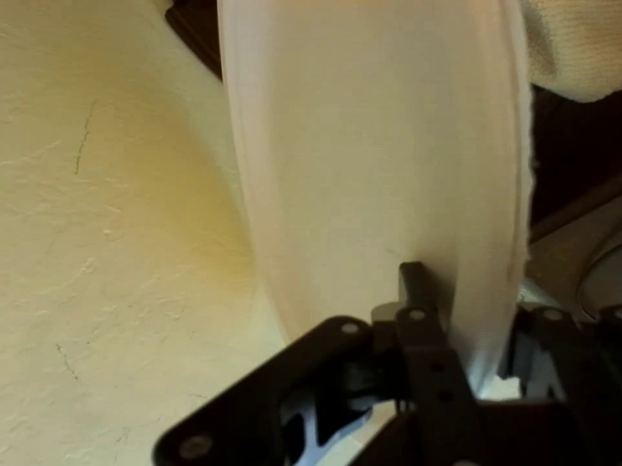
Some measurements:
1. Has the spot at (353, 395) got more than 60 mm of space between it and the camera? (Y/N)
Y
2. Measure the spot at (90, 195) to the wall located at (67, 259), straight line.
56 mm
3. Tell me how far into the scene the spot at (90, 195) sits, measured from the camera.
422 mm
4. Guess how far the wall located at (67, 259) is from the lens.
407 mm
